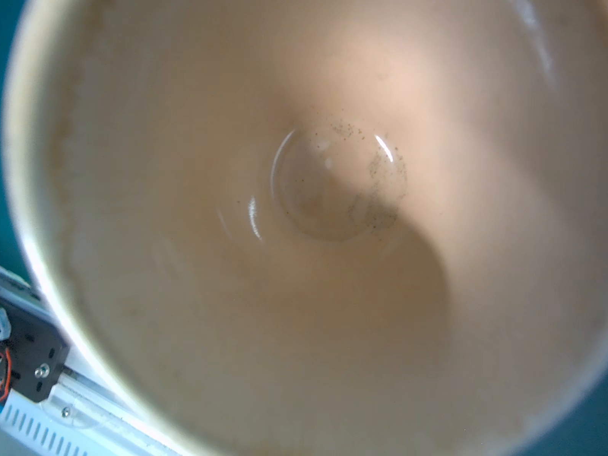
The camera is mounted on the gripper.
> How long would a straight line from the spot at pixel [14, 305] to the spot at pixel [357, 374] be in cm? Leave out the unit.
42.3
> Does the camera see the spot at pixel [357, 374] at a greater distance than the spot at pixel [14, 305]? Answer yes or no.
No
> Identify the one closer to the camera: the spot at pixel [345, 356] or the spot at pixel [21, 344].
spot at pixel [345, 356]
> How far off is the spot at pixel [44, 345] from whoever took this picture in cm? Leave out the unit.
31.6
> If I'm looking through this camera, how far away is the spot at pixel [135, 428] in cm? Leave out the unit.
29.6
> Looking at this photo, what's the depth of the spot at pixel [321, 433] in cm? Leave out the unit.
6.1
